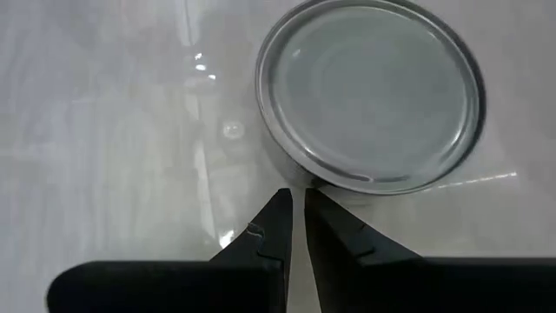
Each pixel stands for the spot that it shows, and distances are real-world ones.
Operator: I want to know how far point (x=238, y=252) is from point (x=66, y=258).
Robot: roughly 107 mm
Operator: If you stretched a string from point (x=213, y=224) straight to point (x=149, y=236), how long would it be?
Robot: roughly 29 mm
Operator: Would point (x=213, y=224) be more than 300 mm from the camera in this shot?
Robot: no
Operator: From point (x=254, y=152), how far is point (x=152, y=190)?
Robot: roughly 52 mm
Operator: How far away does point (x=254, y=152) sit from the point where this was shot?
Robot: roughly 137 mm
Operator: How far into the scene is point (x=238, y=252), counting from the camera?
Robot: roughly 61 mm
